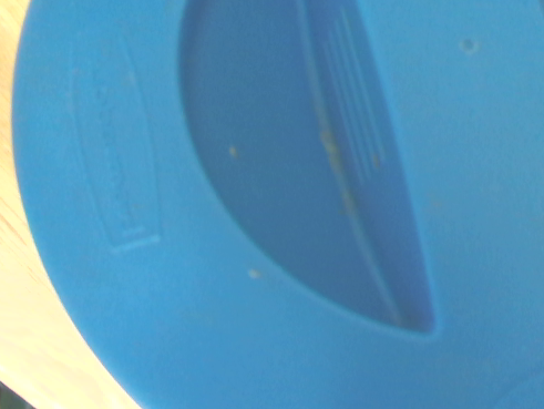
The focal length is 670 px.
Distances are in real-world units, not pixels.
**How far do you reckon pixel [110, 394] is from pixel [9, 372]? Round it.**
0.07 m

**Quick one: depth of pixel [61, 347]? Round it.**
0.46 m

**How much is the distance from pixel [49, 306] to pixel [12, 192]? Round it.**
0.09 m

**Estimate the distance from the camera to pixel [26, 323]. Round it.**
0.44 m

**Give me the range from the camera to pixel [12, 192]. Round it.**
0.39 m

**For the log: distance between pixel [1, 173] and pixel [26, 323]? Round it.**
0.12 m

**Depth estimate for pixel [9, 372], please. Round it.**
0.47 m

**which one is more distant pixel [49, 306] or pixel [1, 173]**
pixel [49, 306]

